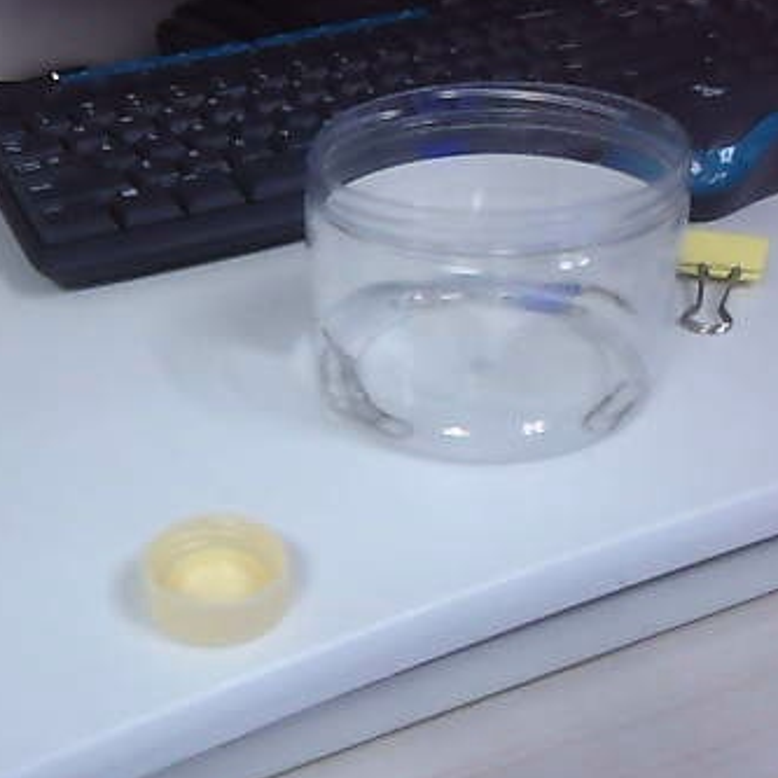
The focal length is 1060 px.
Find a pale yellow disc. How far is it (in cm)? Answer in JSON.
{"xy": [216, 580], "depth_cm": 24.1}
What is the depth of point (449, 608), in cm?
23.9
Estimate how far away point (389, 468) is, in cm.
27.9
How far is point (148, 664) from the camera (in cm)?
23.0
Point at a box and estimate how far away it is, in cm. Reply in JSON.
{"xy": [498, 269], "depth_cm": 25.8}
